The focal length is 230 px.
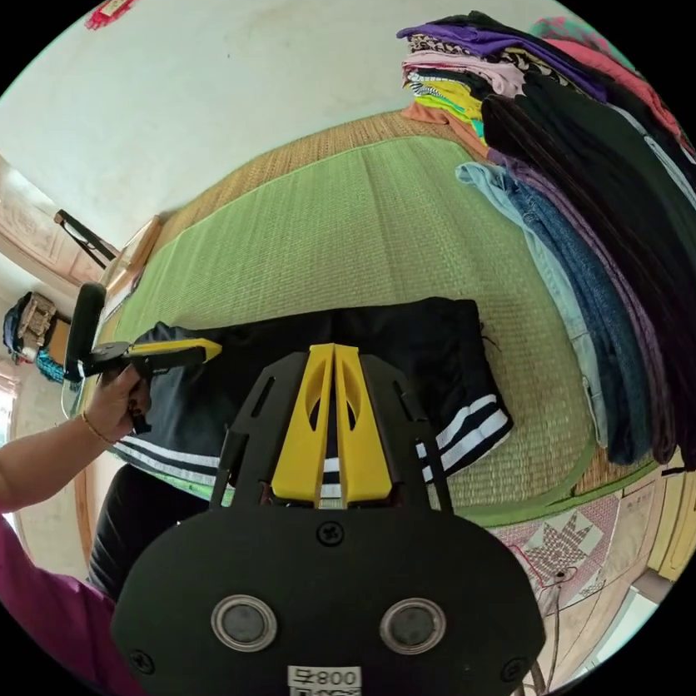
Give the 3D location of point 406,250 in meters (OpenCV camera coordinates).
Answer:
(0.097, -0.159, 0.359)

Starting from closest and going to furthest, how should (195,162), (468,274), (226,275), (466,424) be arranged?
(466,424)
(468,274)
(226,275)
(195,162)

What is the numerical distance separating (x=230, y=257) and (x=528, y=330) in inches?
24.89

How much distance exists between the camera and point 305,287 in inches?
15.56

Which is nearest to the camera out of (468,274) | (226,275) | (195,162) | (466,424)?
(466,424)

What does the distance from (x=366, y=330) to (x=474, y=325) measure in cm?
12.9

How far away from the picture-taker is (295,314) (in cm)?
37.9

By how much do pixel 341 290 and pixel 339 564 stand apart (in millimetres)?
357

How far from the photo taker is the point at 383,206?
414 millimetres

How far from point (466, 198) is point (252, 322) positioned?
459 millimetres

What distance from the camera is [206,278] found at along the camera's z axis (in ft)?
1.747

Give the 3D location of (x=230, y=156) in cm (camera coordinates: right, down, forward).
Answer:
(-48.9, -82.7, 72.9)

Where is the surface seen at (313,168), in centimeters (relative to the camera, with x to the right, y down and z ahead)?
(-9.3, -52.5, 56.7)

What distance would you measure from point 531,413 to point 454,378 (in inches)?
4.45

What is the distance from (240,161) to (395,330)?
1059 mm

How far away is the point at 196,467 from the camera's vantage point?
0.991 feet

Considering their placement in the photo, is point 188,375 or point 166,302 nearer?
point 188,375

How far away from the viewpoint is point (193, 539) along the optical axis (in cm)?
3.6

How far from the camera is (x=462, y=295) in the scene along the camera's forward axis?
11.85 inches

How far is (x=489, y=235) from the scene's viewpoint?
12.69 inches

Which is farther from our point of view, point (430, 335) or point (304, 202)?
point (304, 202)

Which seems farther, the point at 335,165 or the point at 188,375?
the point at 335,165

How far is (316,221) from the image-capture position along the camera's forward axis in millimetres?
459
